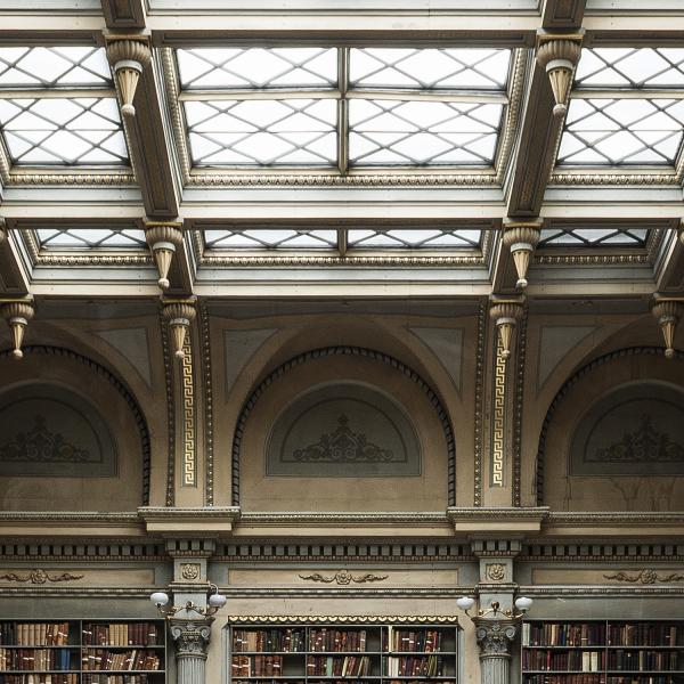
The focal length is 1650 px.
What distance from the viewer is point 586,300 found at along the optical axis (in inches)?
734

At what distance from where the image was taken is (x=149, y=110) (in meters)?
14.2

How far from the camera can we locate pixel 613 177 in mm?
16172

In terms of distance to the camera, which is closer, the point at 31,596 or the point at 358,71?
the point at 358,71

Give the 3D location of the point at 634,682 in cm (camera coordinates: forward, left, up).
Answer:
(1898, -337, -392)

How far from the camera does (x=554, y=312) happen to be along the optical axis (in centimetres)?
1919

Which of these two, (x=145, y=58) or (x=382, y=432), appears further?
(x=382, y=432)

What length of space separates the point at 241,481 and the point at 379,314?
2.70 metres

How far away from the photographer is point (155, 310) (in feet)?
63.0

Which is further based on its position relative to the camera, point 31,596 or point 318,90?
point 31,596

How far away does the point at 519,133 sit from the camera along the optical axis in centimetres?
1509

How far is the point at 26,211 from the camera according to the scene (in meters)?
16.2

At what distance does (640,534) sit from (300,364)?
4.54 meters

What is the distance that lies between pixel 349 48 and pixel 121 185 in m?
3.10

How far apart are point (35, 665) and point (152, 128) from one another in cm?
742

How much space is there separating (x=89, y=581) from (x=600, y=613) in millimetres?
6032

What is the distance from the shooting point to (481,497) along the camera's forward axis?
1953 cm

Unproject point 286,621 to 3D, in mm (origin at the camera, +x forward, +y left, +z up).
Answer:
(19250, 646, -3269)

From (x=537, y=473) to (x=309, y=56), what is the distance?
23.3 feet

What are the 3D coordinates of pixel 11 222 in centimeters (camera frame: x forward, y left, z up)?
(1628, 326, 118)

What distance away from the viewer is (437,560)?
64.2ft
